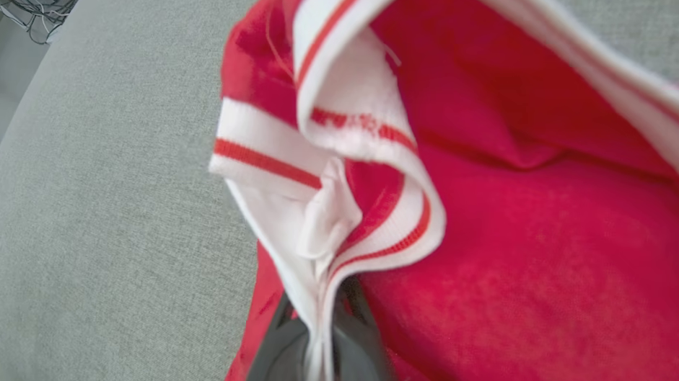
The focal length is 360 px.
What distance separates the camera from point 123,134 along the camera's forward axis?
0.861 ft

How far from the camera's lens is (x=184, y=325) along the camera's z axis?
171 millimetres

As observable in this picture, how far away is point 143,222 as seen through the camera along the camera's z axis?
0.711 ft

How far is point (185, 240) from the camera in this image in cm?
19.4

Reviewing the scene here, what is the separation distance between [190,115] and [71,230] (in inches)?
5.28

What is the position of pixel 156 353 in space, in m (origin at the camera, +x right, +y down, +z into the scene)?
(-0.095, 0.085, 0.174)

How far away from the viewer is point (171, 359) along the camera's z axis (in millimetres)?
168

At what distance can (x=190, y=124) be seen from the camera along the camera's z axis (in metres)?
0.229

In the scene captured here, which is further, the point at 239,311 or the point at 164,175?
the point at 164,175

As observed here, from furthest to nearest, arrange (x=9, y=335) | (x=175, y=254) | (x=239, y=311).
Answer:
(x=9, y=335)
(x=175, y=254)
(x=239, y=311)

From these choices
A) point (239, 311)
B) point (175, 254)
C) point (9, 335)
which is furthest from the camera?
point (9, 335)

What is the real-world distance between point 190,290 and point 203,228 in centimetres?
3.4

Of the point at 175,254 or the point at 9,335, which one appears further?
the point at 9,335

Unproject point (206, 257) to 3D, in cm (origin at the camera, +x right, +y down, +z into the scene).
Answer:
(-7.0, 3.6, 18.2)

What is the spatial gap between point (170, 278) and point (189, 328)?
33mm

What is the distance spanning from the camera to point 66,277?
0.237 m

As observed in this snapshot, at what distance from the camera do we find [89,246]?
236 millimetres

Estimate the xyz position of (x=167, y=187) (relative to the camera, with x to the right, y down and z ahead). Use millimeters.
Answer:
(-109, -2, 220)

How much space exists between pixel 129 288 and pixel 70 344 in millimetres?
65

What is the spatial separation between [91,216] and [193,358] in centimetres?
15.5

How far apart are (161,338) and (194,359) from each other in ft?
0.091

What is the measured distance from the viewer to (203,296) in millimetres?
174
